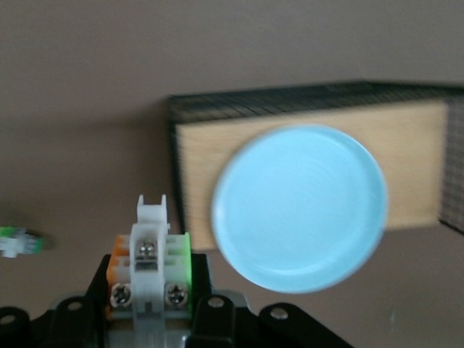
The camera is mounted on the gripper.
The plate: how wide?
about 7.4 inches
